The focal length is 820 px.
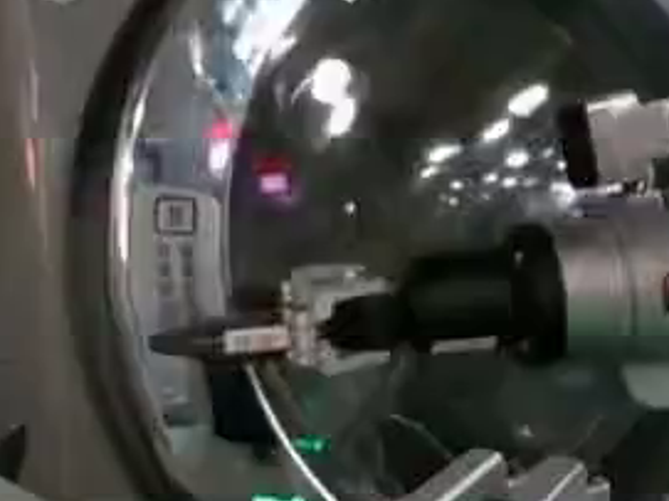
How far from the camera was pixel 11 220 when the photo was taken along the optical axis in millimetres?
487

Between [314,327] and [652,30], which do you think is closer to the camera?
[314,327]

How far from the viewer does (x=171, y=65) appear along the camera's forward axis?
20.23 inches

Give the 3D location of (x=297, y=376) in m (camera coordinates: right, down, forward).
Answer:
(-0.026, 0.082, 0.534)

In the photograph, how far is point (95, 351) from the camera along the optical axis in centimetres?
49.6

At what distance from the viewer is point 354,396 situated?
56.2cm

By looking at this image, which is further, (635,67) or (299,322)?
(635,67)

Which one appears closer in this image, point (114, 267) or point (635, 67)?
point (114, 267)

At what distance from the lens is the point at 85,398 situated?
0.494 m

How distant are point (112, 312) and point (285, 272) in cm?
12.3

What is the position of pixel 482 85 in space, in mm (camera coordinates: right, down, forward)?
(106, -123, 636)

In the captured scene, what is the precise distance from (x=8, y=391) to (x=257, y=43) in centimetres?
27.8

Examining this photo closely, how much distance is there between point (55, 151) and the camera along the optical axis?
0.492 metres

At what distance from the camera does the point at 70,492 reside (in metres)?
0.492

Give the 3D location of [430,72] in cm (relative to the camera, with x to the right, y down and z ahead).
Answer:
(6.7, -13.0, 62.0)

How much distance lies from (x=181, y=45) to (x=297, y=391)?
23.6 cm

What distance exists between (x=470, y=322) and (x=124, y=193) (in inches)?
8.62

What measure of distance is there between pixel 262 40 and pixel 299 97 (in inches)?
1.95

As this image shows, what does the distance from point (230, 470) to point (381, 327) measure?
0.133 metres

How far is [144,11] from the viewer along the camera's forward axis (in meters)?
0.514

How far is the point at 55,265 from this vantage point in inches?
19.22
